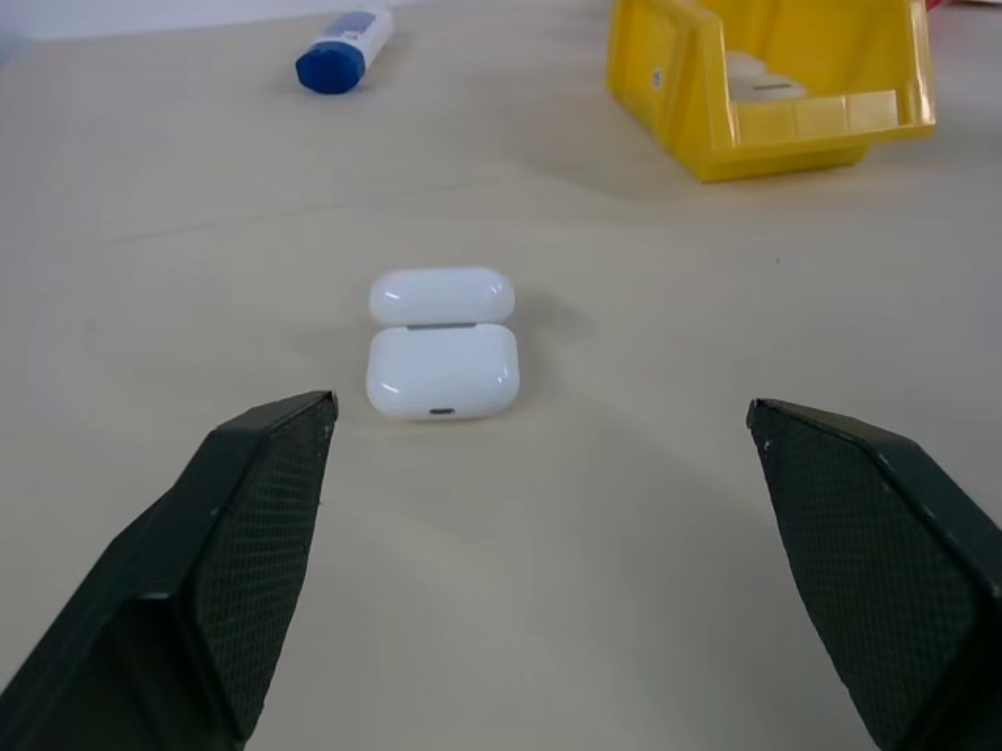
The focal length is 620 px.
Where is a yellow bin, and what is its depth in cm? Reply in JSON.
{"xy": [857, 53], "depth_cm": 33.7}
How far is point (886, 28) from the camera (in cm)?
31.7
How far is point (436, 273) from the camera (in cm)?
21.9
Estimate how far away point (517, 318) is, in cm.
24.0
